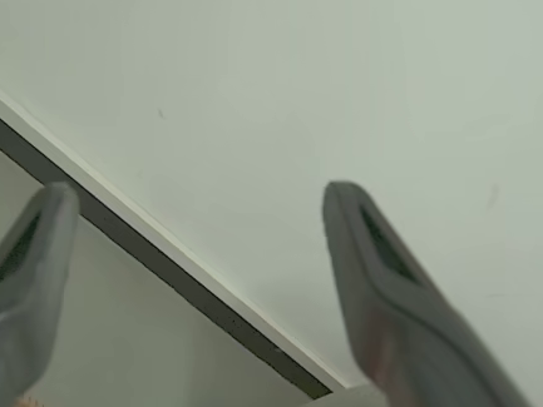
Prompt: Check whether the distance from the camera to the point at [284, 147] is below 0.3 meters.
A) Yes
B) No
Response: B

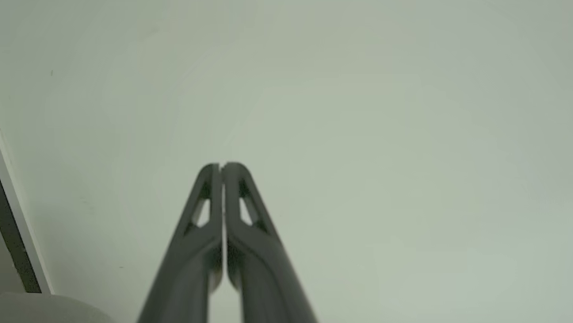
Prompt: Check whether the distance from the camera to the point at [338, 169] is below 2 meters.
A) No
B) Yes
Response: B

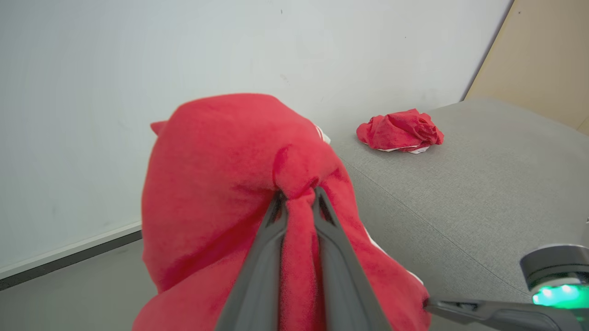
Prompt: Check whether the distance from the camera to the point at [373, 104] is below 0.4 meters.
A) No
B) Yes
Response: A

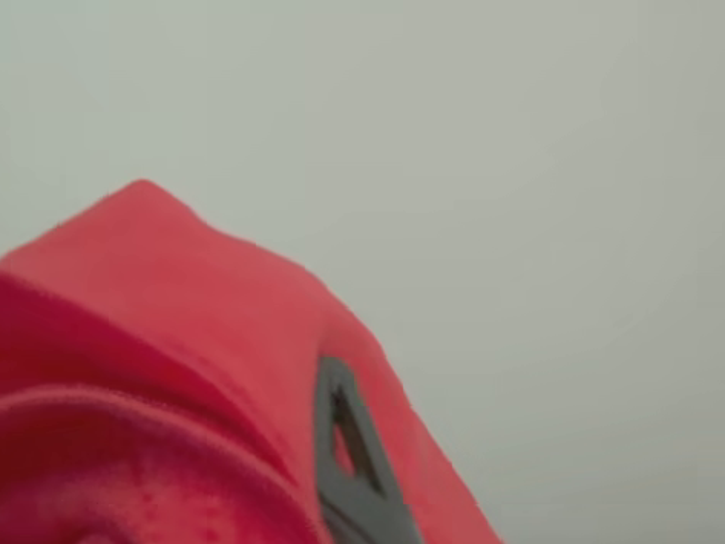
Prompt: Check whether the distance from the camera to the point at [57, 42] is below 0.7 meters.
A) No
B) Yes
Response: B

